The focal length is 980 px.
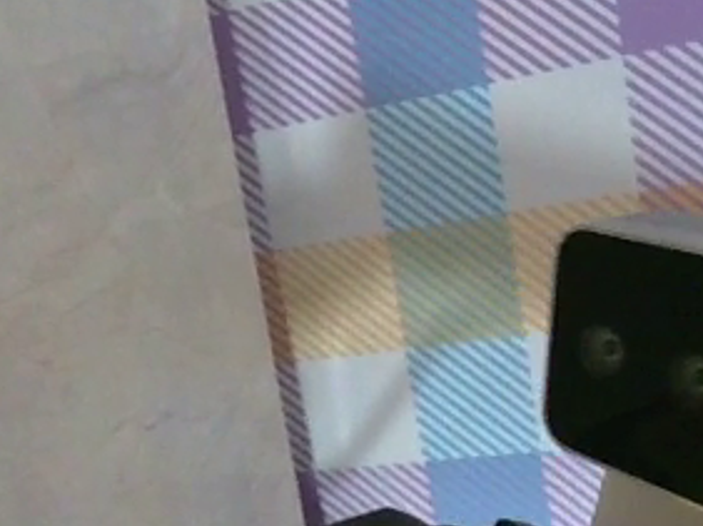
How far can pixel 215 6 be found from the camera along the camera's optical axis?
0.734m

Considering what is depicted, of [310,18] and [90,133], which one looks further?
[310,18]

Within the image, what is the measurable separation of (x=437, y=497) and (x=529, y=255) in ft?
0.645

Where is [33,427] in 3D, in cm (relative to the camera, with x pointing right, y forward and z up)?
(-13.7, 40.9, -7.0)

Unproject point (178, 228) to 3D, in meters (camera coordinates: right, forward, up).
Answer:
(-0.101, 0.571, 0.020)

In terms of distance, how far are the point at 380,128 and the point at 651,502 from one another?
55.6 cm

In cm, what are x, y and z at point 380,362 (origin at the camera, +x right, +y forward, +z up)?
(2.1, 73.7, -7.5)

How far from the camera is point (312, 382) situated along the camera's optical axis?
2.469 feet

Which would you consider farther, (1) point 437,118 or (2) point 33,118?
(1) point 437,118

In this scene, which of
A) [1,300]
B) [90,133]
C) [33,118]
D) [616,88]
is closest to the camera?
[1,300]

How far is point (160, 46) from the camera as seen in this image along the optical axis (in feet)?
1.923

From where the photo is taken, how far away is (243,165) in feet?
2.444

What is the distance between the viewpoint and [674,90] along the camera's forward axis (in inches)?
25.98

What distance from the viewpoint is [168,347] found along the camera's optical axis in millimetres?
538

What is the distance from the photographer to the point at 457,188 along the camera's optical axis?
70.5 cm

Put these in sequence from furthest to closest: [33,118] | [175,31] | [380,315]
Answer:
[380,315] > [175,31] > [33,118]

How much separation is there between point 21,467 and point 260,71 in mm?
409

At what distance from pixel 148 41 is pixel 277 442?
10.79 inches

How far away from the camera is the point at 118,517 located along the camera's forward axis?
0.460 m

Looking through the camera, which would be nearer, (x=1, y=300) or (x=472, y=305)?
(x=1, y=300)

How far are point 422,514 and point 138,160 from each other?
0.367m

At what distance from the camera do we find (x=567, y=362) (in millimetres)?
177

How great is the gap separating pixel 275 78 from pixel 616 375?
1.937 feet
